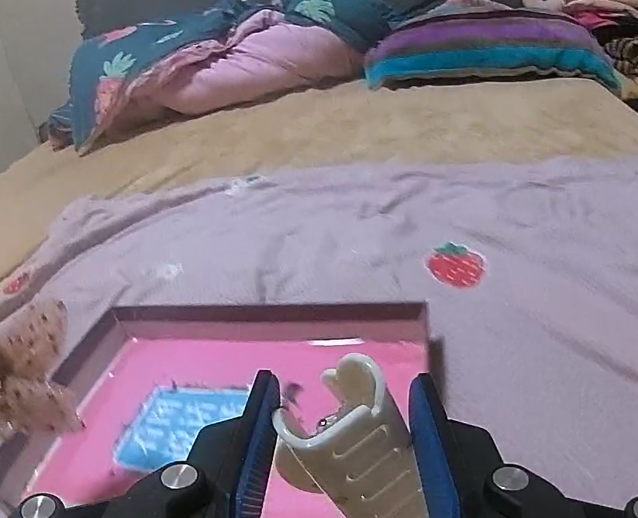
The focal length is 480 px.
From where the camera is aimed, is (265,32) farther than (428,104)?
Yes

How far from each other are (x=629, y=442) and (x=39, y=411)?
0.36 meters

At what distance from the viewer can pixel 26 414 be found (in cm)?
23.8

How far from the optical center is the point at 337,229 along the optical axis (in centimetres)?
53.6

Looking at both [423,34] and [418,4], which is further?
[418,4]

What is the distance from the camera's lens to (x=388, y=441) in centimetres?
11.5

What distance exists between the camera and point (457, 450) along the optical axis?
0.278 ft

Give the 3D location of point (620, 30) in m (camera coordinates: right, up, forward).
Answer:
(0.940, 0.733, 1.155)

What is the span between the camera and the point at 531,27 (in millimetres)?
982

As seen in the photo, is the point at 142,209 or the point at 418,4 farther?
the point at 418,4

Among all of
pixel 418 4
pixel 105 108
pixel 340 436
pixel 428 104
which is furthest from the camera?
pixel 418 4

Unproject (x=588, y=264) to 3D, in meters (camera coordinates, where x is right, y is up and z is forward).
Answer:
(0.246, -0.004, 0.385)

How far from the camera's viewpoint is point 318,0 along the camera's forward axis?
1180mm

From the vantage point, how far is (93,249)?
0.62 meters

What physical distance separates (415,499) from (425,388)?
0.130ft

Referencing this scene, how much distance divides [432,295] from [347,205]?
21.2 centimetres

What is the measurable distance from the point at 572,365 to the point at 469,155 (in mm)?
442

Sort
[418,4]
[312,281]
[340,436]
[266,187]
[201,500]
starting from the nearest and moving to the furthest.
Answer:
1. [201,500]
2. [340,436]
3. [312,281]
4. [266,187]
5. [418,4]

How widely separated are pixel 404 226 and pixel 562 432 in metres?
0.30

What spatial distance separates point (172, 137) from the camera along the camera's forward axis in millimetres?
1149

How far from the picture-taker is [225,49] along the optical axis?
1264 millimetres

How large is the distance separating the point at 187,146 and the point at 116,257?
1.730 feet

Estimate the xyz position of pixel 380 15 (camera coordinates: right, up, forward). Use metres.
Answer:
(0.165, 0.687, 1.213)
